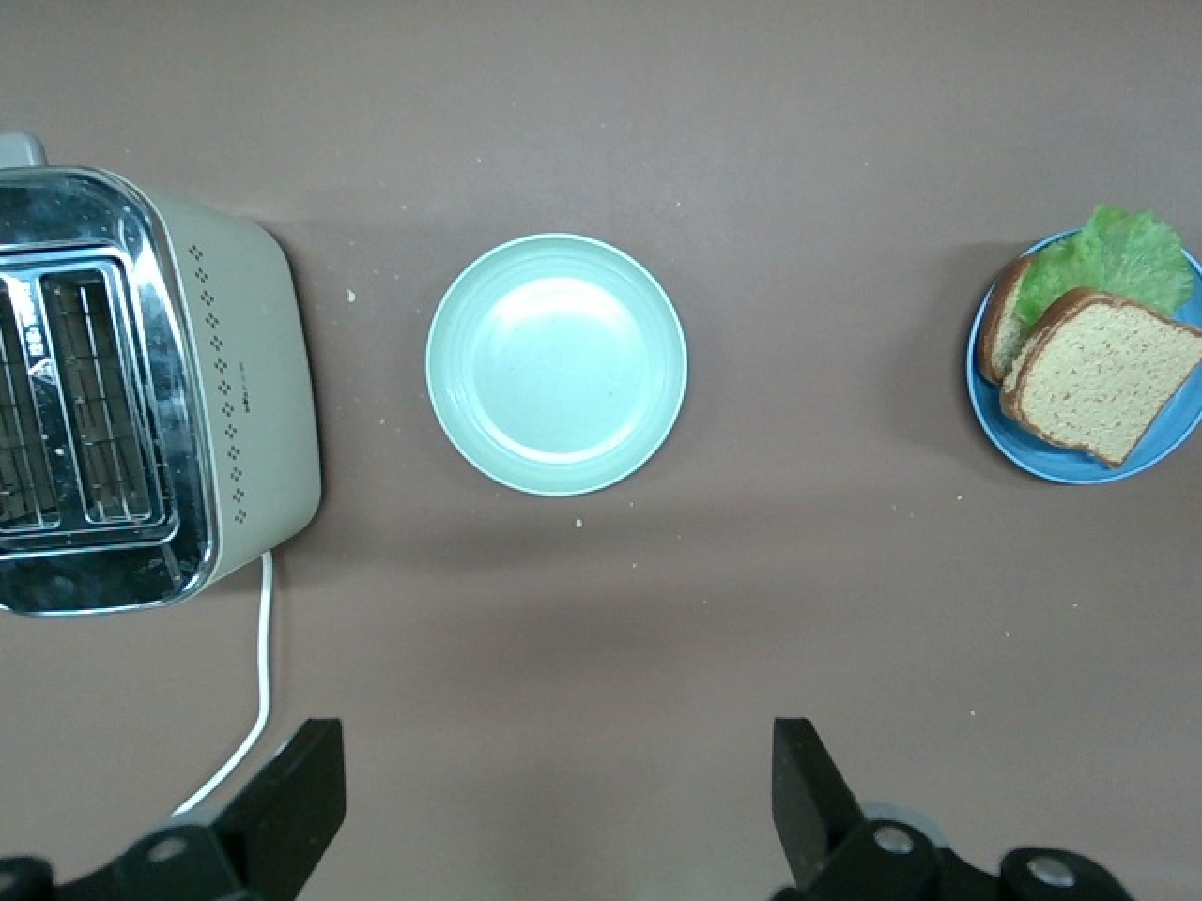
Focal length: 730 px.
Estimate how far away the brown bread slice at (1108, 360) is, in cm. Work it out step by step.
True span ~ 10.9 cm
Opposite edges: (1061, 445), (1140, 304)
Apparent span = sqrt((1140 - 1061)**2 + (445 - 304)**2) = 162 px
Depth = focal length * true span / apparent span = 730 * 10.9 / 162 = 49.1 cm
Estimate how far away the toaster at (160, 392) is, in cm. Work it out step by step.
True span ~ 23.6 cm
Opposite edges: (160, 194), (160, 605)
Apparent span = 605 - 194 = 411 px
Depth = focal length * true span / apparent span = 730 * 23.6 / 411 = 41.9 cm
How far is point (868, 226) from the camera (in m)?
0.563
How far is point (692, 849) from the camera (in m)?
0.647
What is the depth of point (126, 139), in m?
0.552
